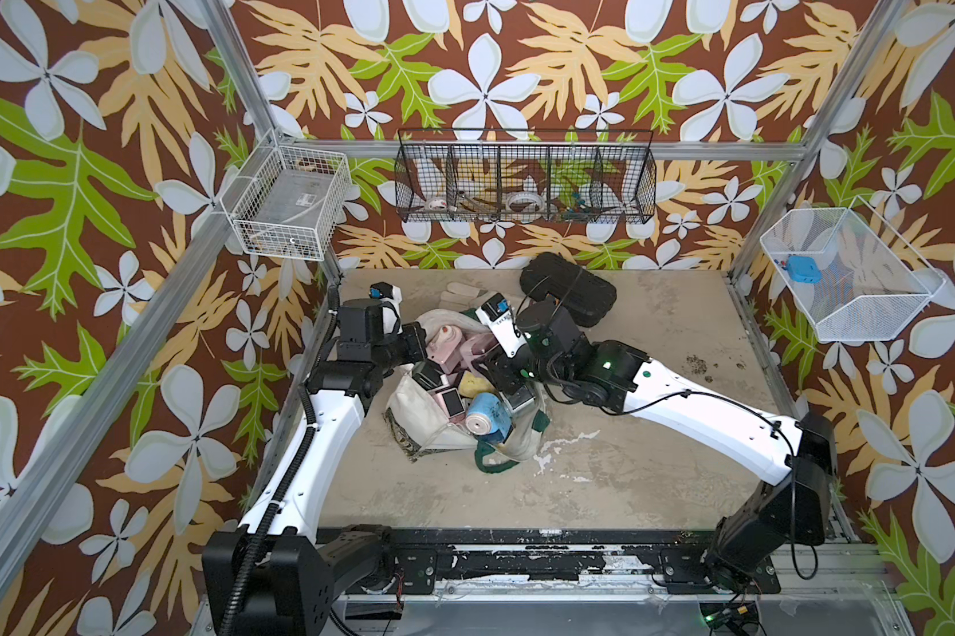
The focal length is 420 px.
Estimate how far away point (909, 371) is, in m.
0.71
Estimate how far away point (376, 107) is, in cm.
89.1
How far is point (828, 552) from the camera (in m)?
0.80
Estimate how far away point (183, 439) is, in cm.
69.5
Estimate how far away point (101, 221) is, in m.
0.55
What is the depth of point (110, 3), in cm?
56.8
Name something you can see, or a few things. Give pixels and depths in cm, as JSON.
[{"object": "white tape roll in basket", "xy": [534, 200], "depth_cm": 99.6}, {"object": "blue object in basket", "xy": [803, 269], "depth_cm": 87.6}, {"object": "black base rail", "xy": [413, 563], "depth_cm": 76.3}, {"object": "black wire basket", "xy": [451, 174], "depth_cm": 98.5}]
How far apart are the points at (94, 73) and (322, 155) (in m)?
0.41
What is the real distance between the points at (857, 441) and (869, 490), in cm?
8.9
